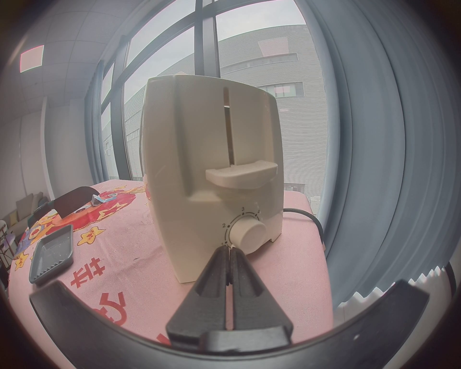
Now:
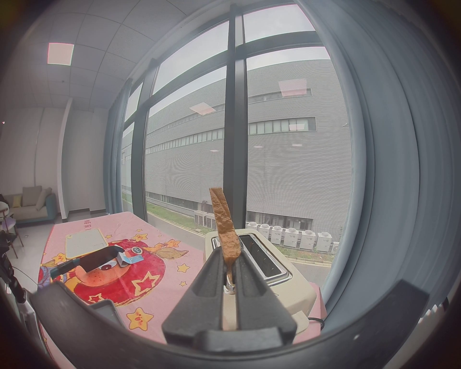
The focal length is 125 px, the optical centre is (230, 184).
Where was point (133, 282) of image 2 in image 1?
[100, 211]
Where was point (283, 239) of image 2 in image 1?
hidden
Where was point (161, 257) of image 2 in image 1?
[134, 193]
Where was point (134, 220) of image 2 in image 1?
[116, 182]
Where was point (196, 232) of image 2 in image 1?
hidden
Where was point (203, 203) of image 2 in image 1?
hidden
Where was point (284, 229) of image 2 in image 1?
hidden
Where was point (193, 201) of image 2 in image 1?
hidden
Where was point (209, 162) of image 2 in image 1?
hidden
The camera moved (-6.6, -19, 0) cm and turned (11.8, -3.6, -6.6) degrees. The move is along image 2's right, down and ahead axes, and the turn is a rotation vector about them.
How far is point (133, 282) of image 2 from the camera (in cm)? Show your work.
Same point in image 1: (100, 211)
Lens distortion: too large to triangulate
Estimated depth ≈ 23.4 cm
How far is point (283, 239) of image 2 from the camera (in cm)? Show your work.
Same point in image 1: hidden, so can't triangulate
Estimated depth ≈ 64.0 cm
